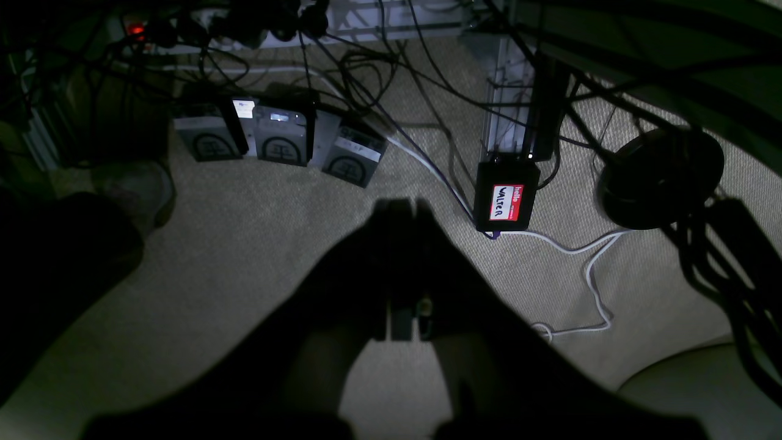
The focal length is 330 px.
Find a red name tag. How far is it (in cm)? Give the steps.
Location: (505, 201)
Opposite edges: (503, 220), (508, 184)
Apparent size = √((508 − 503)² + (220 − 184)²) = 36 px
Real size ≈ 6.7 cm
Distance = focal length × real size ÷ apparent size = 330 × 6.7 ÷ 36 = 61.4 cm
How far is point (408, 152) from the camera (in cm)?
62.6
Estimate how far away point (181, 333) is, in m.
0.999
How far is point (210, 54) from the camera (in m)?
0.526
